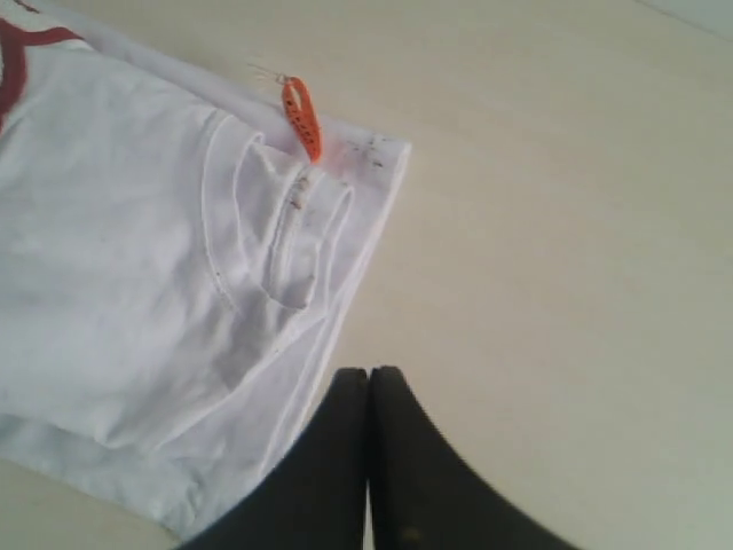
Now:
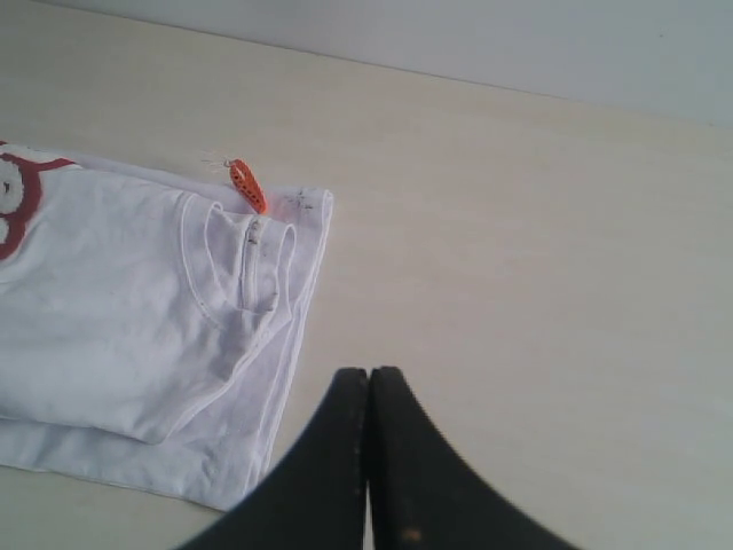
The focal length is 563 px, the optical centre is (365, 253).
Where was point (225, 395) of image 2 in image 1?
[229, 403]
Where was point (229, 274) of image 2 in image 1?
[258, 239]
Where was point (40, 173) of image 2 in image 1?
[27, 49]
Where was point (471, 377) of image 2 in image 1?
[540, 436]
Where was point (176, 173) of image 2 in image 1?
[210, 72]
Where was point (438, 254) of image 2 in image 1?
[530, 256]
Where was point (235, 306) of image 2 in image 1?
[259, 284]
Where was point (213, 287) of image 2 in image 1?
[235, 253]
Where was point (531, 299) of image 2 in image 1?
[640, 343]
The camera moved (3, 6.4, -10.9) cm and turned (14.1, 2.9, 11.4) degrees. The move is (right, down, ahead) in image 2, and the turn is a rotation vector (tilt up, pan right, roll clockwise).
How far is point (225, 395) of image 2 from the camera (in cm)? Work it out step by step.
Match in image 1: (229, 403)
Lens distortion: small
Corrected for the turn = (229, 403) rotated by (-14.1, -2.9, -11.4) degrees = (233, 599)
Disparity in y = 599 - 395 = 204 px
Pixels from centre = 599 - 253 = 346 px
Depth = (focal length * move down - pixels from centre * move ahead) / disparity = (563 * 6.4 - 346 * (-10.9)) / 204 = (3603.2 - (-3771.4)) / 204 = 7374.6 / 204 = 36.1 cm
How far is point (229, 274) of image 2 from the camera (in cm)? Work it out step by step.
Match in image 1: (258, 239)
Lens distortion: small
Corrected for the turn = (258, 239) rotated by (-14.1, -2.9, -11.4) degrees = (238, 405)
Disparity in y = 405 - 274 = 131 px
Pixels from centre = 405 - 253 = 152 px
Depth = (focal length * move down - pixels from centre * move ahead) / disparity = (563 * 6.4 - 152 * (-10.9)) / 131 = (3603.2 - (-1656.8)) / 131 = 5260 / 131 = 40.2 cm
